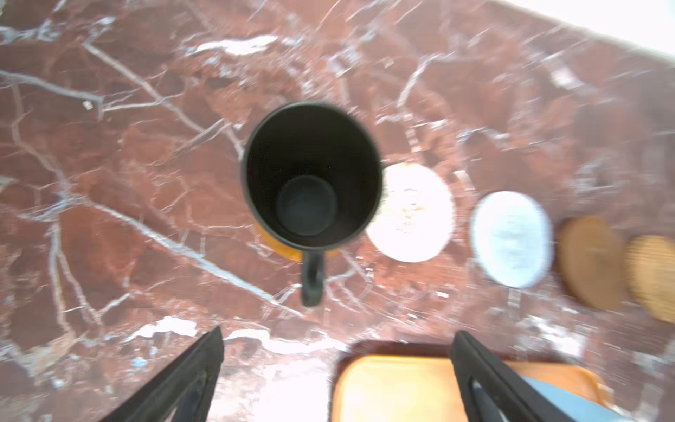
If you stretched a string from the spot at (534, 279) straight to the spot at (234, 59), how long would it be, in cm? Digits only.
42.0
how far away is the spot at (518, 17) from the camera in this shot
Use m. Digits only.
0.364
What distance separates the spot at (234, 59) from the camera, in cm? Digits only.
26.5
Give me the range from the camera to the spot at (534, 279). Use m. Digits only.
0.281
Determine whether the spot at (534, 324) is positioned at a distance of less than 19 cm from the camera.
No.
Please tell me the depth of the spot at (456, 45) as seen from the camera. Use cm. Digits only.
33.0
